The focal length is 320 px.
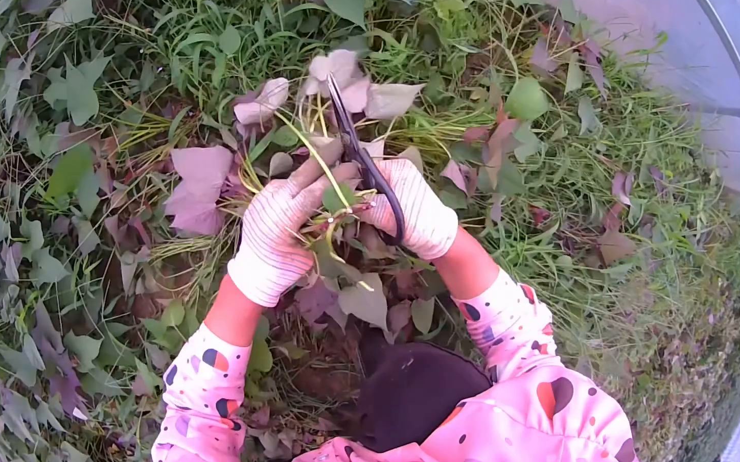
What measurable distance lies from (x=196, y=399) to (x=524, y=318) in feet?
1.281

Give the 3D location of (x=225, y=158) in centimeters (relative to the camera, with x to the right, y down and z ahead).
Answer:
(-18.7, -9.5, 36.9)

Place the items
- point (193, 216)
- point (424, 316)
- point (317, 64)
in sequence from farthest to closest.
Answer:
1. point (424, 316)
2. point (193, 216)
3. point (317, 64)

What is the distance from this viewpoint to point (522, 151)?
0.422 m

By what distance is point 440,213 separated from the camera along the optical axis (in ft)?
0.971

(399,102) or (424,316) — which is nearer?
(399,102)

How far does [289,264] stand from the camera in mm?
284

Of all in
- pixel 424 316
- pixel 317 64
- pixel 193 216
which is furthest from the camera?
pixel 424 316

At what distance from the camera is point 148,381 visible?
37.1 cm

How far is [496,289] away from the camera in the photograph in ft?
1.081

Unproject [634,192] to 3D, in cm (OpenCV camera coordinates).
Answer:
(54.8, -8.2, 47.5)

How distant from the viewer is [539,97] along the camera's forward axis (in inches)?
15.84

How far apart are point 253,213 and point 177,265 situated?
1.222 ft

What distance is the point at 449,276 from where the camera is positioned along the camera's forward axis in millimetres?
344

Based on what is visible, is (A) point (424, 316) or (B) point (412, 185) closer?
(B) point (412, 185)

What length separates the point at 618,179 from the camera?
1.449 ft

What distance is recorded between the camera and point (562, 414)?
0.405 ft

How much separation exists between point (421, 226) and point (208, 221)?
0.284m

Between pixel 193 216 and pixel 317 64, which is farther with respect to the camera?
pixel 193 216

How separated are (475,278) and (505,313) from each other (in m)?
0.059

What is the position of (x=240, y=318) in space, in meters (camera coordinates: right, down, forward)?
(-0.133, 0.090, 0.297)

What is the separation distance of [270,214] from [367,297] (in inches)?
7.34

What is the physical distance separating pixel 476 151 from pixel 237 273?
34.9 centimetres
